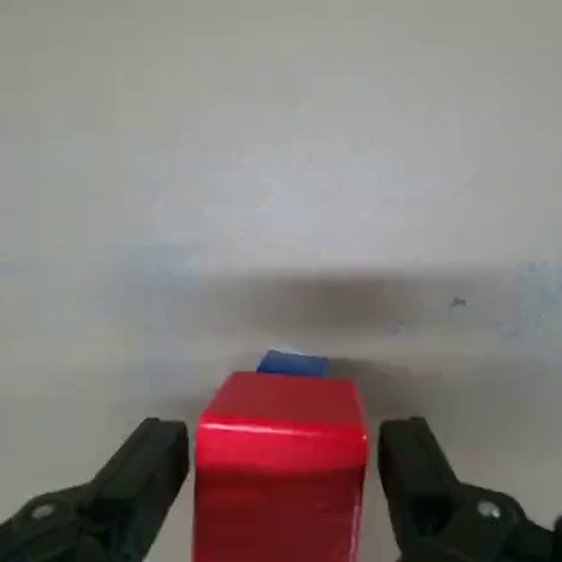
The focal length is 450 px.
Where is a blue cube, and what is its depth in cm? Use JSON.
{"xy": [294, 364], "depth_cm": 22.0}
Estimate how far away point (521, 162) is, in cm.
22.1
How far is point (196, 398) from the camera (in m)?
0.235
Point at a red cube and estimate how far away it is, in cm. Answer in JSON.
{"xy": [278, 470], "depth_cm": 12.3}
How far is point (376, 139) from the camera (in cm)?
22.2
